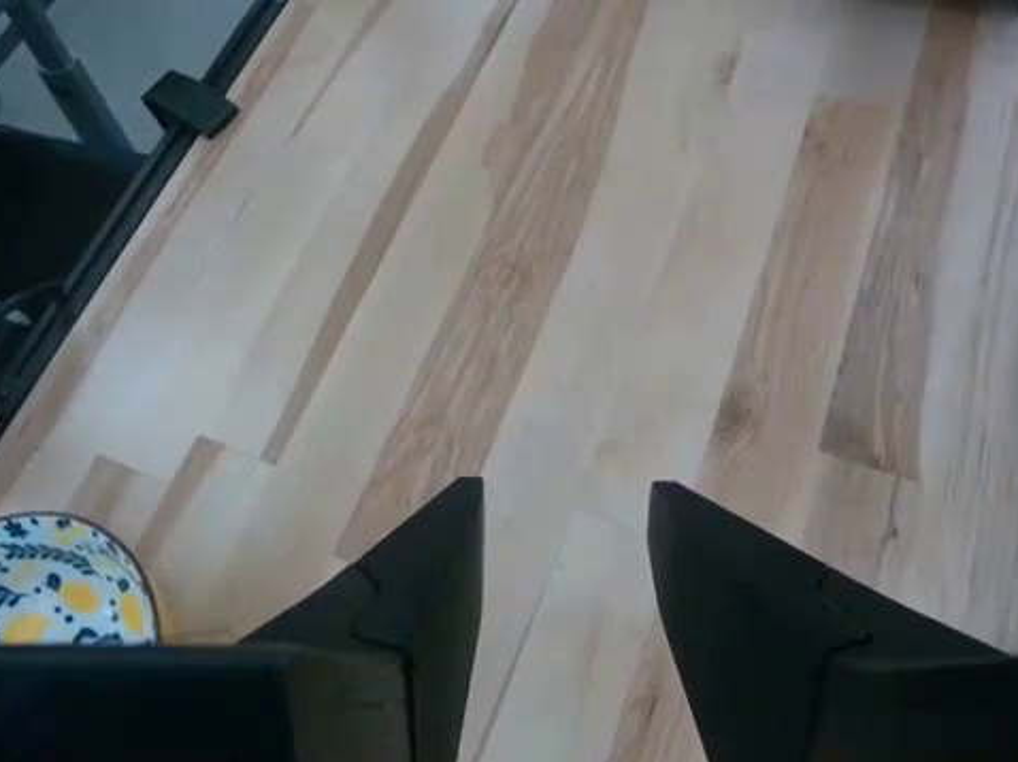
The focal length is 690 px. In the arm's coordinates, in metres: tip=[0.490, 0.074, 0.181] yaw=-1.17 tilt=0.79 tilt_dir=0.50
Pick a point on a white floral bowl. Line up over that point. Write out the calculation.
White floral bowl: at (37, 582)
Spot straight below the gripper: (585, 626)
Gap right in the picture ≈ -0.222 m
Gap up in the picture ≈ 0.017 m
Picture right, in the arm's axes = (cos(yaw), sin(yaw)) = (cos(-1.17), sin(-1.17)) = (0.390, -0.921)
Picture up, in the arm's axes = (-sin(yaw), cos(yaw)) = (0.921, 0.390)
Move = gap right × picture right + gap up × picture up = -0.222 × (0.390, -0.921) + 0.017 × (0.921, 0.390) = (-0.071, 0.211) m
New position = tip + move = (0.490, 0.074) + (-0.071, 0.211) = (0.419, 0.285) m
Length of the move = √((-0.071)² + 0.211²) = 0.223 m
Already lined up (within 0.02 m)? 0.223 ≥ 0.02, so no
